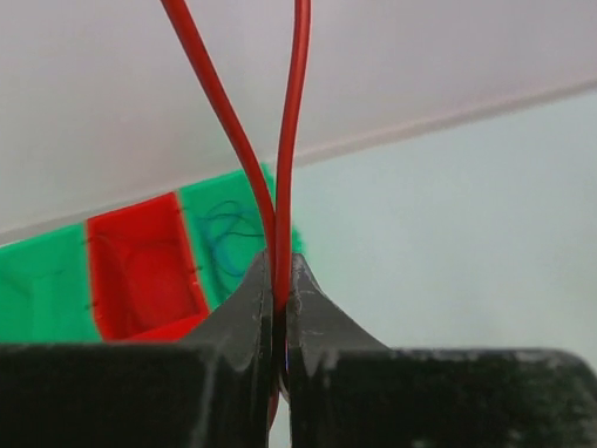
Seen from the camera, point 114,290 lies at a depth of 56 cm.
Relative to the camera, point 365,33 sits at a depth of 56 cm.
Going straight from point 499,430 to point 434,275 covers 56 cm.
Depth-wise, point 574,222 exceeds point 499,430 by 56 cm.
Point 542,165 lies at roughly 65 cm from the camera.
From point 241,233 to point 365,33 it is 30 cm.
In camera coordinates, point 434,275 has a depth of 57 cm.
